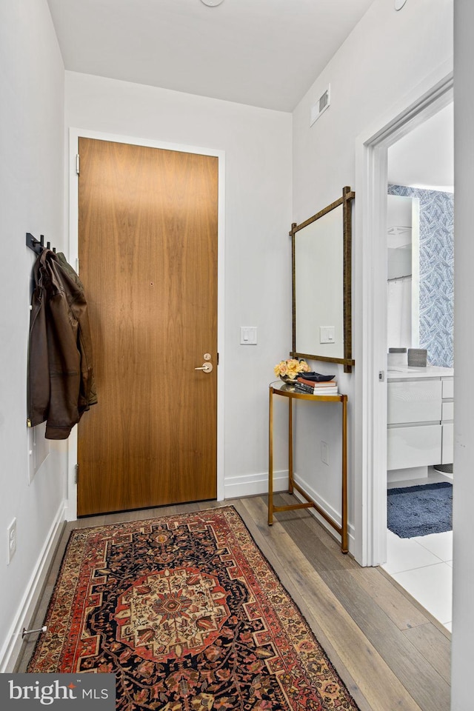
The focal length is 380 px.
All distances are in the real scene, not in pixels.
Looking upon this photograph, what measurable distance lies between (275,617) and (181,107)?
2.95 m

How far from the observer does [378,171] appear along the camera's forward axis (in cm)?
190

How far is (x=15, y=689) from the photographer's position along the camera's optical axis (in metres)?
1.13

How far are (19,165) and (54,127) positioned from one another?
0.86 meters

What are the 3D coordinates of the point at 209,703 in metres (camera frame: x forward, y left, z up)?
(1.20, 0.08, -1.09)

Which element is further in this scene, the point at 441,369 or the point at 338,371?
the point at 441,369

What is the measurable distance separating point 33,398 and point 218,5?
81.2 inches

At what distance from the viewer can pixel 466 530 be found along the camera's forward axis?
490mm

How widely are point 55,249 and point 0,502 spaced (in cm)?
142

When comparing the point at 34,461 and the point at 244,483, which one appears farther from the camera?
the point at 244,483

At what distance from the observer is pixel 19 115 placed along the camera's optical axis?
143cm

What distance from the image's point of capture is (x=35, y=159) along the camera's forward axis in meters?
1.67

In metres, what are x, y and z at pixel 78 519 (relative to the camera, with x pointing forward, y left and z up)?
(2.41, 1.00, -1.03)

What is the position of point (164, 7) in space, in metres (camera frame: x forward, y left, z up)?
(1.90, 0.36, 1.72)

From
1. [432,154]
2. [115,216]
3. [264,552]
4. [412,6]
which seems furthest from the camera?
[432,154]

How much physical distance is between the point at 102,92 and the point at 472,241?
2698 millimetres

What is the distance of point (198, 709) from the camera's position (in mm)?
1182

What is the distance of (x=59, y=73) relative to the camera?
7.27ft

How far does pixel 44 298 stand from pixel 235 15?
1719 mm

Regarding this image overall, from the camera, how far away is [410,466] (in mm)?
2814

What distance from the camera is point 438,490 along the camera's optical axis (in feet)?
9.48

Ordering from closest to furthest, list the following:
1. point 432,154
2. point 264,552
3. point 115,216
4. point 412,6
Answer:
1. point 412,6
2. point 264,552
3. point 115,216
4. point 432,154

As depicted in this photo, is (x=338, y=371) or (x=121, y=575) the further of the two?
(x=338, y=371)
